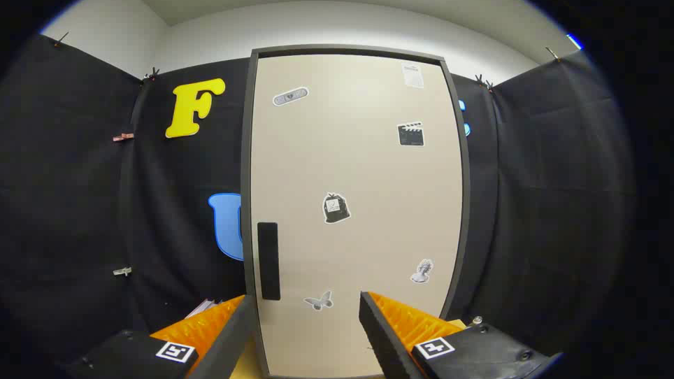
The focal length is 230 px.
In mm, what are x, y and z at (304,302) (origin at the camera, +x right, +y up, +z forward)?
(-54, -236, 369)

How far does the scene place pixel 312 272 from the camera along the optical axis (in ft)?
1.218

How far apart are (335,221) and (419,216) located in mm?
151

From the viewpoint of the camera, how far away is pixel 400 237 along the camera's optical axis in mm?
385

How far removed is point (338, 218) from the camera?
14.88 inches

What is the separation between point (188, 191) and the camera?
759 mm

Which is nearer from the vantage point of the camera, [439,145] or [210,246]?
[439,145]

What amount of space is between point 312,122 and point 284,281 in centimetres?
32.5

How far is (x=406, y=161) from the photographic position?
39.1cm

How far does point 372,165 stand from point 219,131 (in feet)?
2.298

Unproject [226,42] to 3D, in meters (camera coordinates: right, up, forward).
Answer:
(-0.544, 0.925, 0.877)

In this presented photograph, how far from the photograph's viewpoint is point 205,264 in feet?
2.401

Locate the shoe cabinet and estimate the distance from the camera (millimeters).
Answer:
[356, 219], 380 millimeters

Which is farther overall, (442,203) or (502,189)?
(502,189)

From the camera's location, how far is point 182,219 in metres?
0.738

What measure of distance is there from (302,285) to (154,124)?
3.256 ft

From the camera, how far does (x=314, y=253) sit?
37.3cm

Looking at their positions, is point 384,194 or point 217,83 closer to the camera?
point 384,194

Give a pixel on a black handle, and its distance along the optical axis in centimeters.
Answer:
[268, 261], 36.4 centimeters
